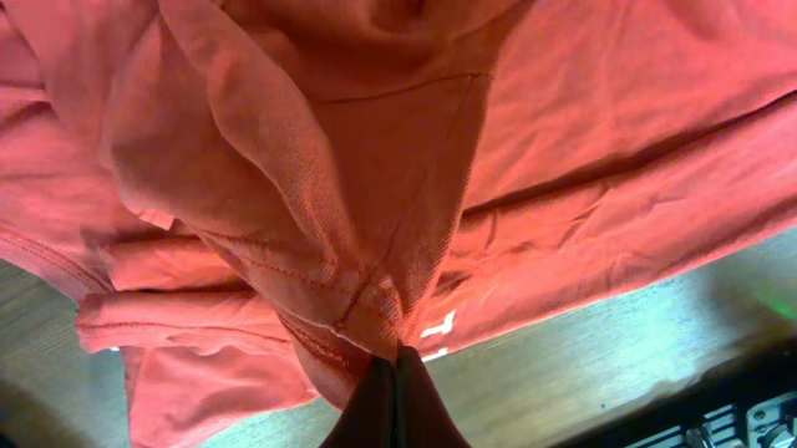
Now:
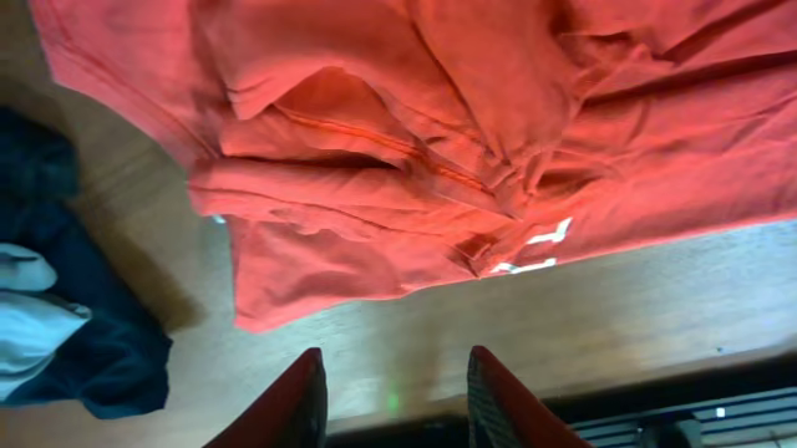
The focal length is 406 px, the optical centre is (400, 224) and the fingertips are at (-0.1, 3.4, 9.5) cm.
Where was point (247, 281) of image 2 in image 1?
[144, 411]
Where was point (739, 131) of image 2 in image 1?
[566, 232]
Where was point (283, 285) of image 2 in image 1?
[185, 408]
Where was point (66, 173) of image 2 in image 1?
out of view
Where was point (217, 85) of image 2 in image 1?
[110, 222]
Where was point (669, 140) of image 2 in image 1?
[517, 242]
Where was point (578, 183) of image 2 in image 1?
[452, 284]
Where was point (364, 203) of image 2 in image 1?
[262, 321]
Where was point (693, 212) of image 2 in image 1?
[551, 295]
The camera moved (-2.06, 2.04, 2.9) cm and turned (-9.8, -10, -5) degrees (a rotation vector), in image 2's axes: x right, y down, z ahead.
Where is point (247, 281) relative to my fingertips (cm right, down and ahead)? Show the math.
Match in image 1: (144, 411)
Lens distortion: small
With the camera's turn undone = (144, 411) rotated by (9.8, 10, 5) degrees = (234, 304)
Shift in y = 304 - 281 = 23 px
Pixels from centre = 304 - 224 = 80 px
Depth = (focal length * move down - pixels from centre * move ahead) / shift = (406 * 2.04 - 80 * 2.9) / 23 = (828.24 - 232) / 23 = 596.24 / 23 = 25.9 cm
Right of the camera = (x - centre x) * depth / focal length = (247 - 400) * 25.9 / 406 = -9.8 cm
Down from the camera = (y - centre y) * depth / focal length = (281 - 224) * 25.9 / 406 = 3.6 cm
From the fingertips = (right, down, depth) - fingertips = (-9.8, 3.6, 25.9) - (-0.1, 3.4, 9.5) = (-9.7, 0.2, 16.4) cm
If I closed now, would that point be between the fingertips? no
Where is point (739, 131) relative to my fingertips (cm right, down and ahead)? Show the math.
Match in image 1: (566, 232)
Lens distortion: small
With the camera's turn undone = (566, 232) rotated by (9.8, 10, 5) degrees = (660, 179)
Shift in x = 660 - 739 = -79 px
Pixels from centre = 660 - 400 = 260 px
Depth = (focal length * move right - pixels from centre * move ahead) / shift = (406 * (-2.06) - 260 * 2.9) / (-79) = (-836.36 - 754) / (-79) = -1590.36 / (-79) = 20.1 cm
Right of the camera ~ 17.0 cm
Down from the camera ~ -4.7 cm
From the fingertips = (right, down, depth) - fingertips = (17.0, -4.7, 20.1) - (-0.1, 3.4, 9.5) = (17.1, -8.1, 10.6) cm
If I closed now, would that point be between the fingertips? no
